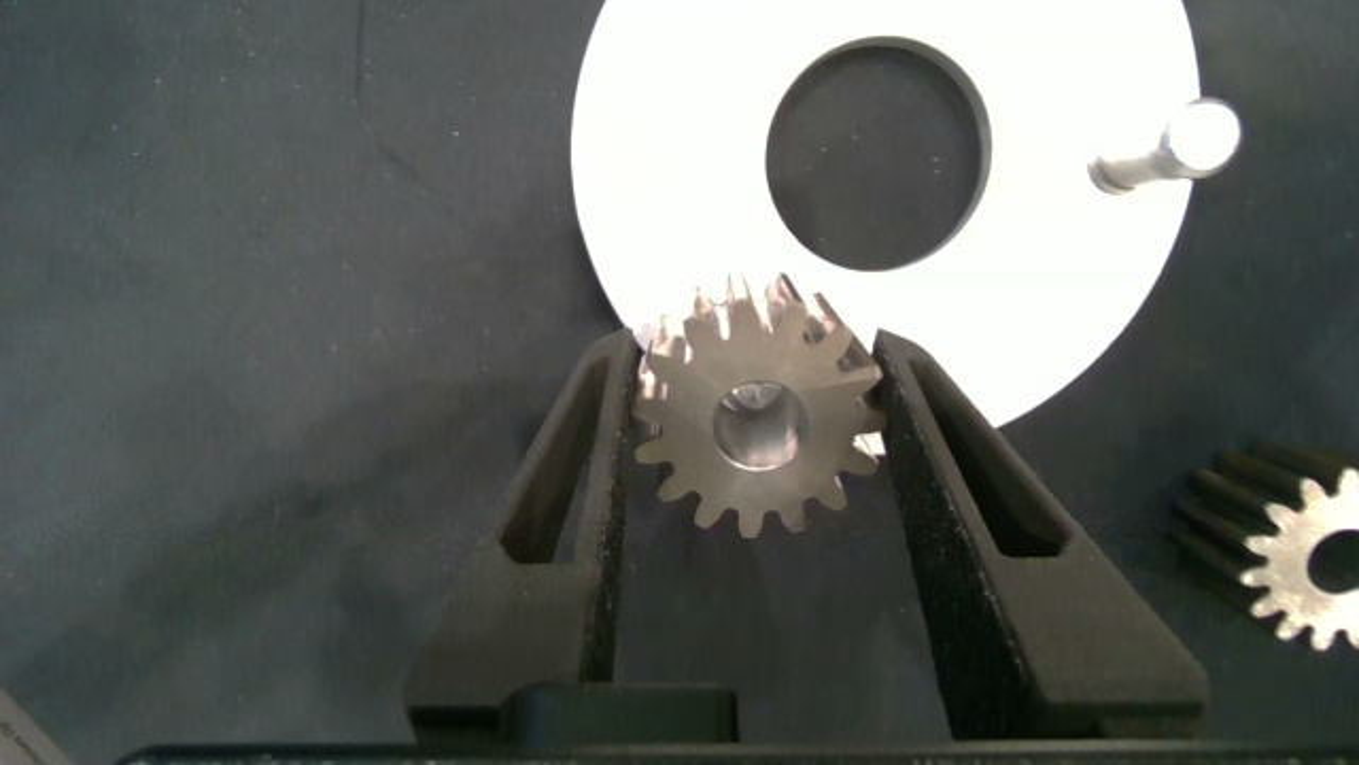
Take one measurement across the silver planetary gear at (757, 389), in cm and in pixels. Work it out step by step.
Physical size ≈ 3.7 cm
Opposite edges: (753, 295), (763, 518)
Size in pixels = √((763 - 753)² + (518 - 295)²) = 223 px
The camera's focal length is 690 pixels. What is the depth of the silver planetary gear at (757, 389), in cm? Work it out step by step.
Distance from the camera = focal length · physical size / size in pixels = 690 · 3.7 / 223 = 11.4 cm
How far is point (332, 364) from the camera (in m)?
0.178
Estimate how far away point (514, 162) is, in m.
0.165
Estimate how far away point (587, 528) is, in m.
0.080
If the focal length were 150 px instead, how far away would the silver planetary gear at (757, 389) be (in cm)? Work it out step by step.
Distance from the camera = focal length · physical size / size in pixels = 150 · 3.7 / 223 = 2.5 cm
